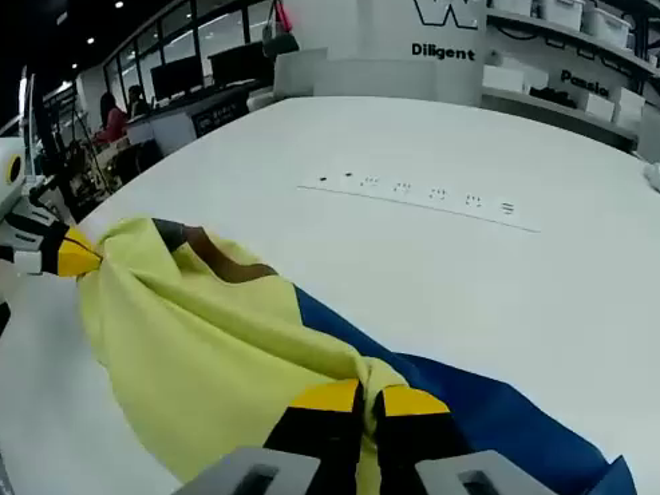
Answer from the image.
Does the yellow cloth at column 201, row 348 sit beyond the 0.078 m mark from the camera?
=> Yes
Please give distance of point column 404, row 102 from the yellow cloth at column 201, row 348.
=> 0.823 m
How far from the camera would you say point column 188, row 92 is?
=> 2.296 m
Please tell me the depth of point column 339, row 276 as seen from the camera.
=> 0.225 m
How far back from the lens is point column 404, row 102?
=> 0.737 m
